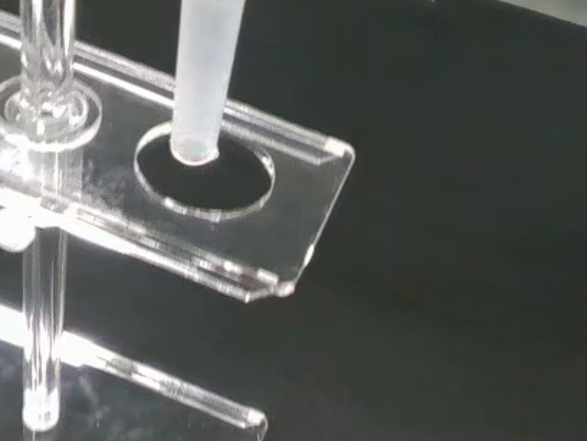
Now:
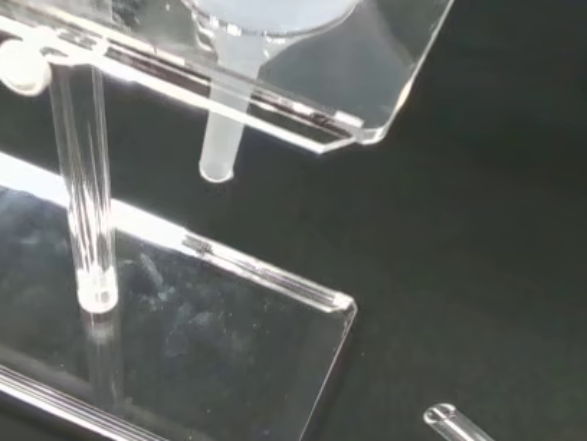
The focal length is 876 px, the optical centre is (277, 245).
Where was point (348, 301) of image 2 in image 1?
[260, 418]
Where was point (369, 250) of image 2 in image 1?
[278, 372]
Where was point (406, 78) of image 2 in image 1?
[308, 246]
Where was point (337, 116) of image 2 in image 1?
[259, 273]
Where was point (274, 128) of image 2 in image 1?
[211, 283]
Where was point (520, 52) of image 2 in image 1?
[402, 204]
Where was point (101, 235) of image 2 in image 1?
[50, 361]
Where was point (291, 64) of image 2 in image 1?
[225, 232]
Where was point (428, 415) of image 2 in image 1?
out of view
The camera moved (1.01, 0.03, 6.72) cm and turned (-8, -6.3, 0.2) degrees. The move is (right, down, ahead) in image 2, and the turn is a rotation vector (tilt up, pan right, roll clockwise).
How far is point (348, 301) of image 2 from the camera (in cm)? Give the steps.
Same point in image 1: (260, 418)
Lens distortion: small
With the camera's turn undone = (260, 418) rotated by (8, 6.3, -0.2) degrees = (357, 294)
Parallax in x = 357 − 348 = 9 px, too small to triangulate
Depth ≈ 38.1 cm
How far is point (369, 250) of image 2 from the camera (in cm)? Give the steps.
Same point in image 1: (278, 372)
Lens distortion: small
With the camera's turn undone = (278, 372) rotated by (8, 6.3, -0.2) degrees = (375, 249)
Parallax in x = 375 − 369 = 6 px, too small to triangulate
Depth ≈ 39.9 cm
